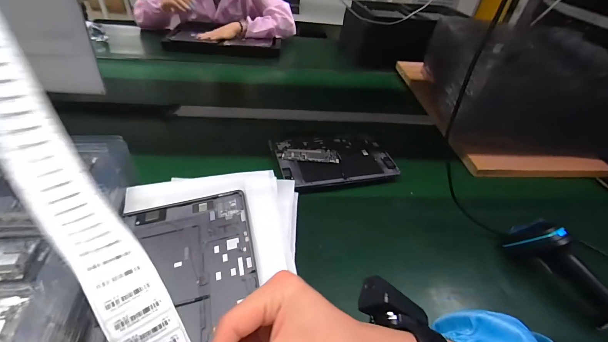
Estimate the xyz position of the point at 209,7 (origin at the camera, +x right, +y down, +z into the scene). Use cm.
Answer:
(-39.1, -68.0, 123.7)

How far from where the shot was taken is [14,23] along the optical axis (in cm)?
50.6

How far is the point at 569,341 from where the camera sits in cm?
44.6

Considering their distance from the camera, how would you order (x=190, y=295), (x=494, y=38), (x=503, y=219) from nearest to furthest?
(x=190, y=295) < (x=503, y=219) < (x=494, y=38)

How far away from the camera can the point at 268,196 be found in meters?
0.42

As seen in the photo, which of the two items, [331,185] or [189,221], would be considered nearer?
[189,221]

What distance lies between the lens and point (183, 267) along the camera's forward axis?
345mm

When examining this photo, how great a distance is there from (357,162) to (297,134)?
6.66 inches

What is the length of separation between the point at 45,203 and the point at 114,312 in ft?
0.32

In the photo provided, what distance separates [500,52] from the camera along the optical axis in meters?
1.03

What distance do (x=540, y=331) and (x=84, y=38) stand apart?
96.2cm

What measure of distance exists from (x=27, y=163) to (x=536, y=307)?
66.5 cm

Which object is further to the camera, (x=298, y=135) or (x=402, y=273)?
(x=298, y=135)

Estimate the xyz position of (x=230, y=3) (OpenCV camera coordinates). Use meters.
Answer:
(-0.307, -0.697, 1.241)

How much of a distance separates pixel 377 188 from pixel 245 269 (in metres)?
0.34

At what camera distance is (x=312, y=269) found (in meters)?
0.49

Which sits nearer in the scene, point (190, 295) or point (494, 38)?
point (190, 295)

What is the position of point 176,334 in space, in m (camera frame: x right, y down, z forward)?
(-0.074, 0.095, 0.174)

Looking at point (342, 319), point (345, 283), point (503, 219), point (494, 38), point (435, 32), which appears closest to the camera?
point (342, 319)

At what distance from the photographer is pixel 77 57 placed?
0.60m

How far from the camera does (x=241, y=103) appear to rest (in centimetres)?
153.7

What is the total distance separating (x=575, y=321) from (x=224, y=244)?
534 millimetres

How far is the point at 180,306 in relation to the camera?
1.018ft
